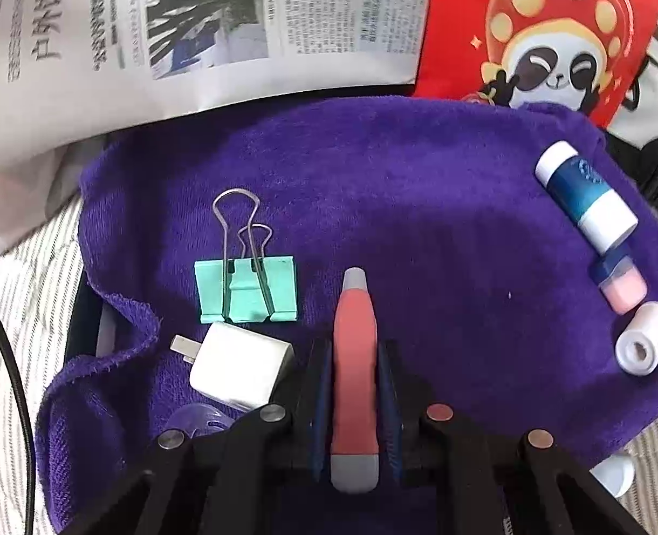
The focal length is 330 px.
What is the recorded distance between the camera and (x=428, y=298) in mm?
145

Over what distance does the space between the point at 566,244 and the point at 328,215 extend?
146mm

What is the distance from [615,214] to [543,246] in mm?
53

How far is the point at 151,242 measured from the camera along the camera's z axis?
5.88 inches

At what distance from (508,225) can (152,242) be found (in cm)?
19.5

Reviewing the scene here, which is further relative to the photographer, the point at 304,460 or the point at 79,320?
the point at 79,320

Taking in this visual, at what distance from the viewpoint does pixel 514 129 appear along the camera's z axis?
0.19 meters

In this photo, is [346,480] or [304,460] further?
[346,480]

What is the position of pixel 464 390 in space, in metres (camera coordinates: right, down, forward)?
(0.055, 0.051, 0.121)

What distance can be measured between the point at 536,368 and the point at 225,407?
0.14m

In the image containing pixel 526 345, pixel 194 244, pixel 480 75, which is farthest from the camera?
pixel 480 75

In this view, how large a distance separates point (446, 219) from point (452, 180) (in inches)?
1.36

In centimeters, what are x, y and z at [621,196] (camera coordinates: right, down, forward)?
(20.7, -5.1, 16.3)

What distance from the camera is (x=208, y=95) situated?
14.0 cm

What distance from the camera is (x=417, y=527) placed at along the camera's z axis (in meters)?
0.09

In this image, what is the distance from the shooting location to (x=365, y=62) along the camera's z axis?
0.539ft

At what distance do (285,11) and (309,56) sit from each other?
30 millimetres

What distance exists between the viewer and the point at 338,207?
0.567ft

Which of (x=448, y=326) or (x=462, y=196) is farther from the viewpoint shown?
(x=462, y=196)

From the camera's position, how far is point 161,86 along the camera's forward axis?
125mm

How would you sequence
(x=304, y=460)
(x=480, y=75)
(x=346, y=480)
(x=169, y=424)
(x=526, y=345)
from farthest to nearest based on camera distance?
(x=480, y=75) → (x=526, y=345) → (x=169, y=424) → (x=346, y=480) → (x=304, y=460)

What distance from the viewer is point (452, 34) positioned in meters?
0.16

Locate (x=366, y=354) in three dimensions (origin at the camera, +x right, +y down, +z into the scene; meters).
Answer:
(0.013, 0.031, 0.114)
